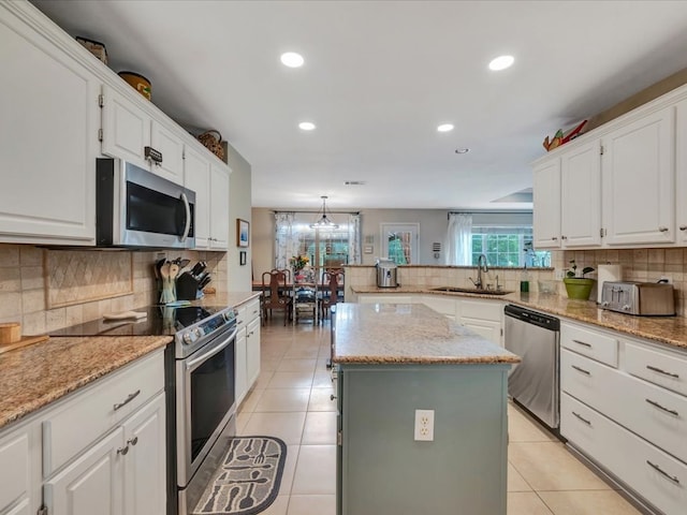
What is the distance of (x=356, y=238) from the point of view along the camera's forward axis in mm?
8164

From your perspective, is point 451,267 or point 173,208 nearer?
point 173,208

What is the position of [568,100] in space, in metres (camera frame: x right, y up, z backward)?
(1.62, 1.14, -2.42)

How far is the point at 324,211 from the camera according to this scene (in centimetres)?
812

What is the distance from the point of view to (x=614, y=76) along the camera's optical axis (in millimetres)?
2109

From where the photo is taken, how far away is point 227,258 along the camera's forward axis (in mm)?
3299

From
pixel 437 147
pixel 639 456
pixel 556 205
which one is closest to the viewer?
pixel 639 456

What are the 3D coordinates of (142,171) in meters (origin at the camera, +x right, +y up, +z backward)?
(-1.01, 0.43, -1.68)

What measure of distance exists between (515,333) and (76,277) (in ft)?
10.2

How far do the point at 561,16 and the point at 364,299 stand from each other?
301cm

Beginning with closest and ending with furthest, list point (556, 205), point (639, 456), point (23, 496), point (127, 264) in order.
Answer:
point (23, 496)
point (639, 456)
point (127, 264)
point (556, 205)

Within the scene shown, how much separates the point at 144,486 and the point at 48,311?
3.10 feet

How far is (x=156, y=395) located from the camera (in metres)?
1.45

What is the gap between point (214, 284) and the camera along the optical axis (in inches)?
129

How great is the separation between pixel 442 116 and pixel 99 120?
91.4 inches

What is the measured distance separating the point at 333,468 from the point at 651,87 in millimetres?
3242

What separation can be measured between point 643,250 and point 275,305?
16.5 ft

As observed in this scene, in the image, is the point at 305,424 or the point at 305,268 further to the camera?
the point at 305,268

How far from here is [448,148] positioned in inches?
139

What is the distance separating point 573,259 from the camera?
3100 mm

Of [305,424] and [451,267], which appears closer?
[305,424]

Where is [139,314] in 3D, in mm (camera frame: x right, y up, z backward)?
(-1207, -339, -1978)

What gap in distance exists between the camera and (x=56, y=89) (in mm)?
1287
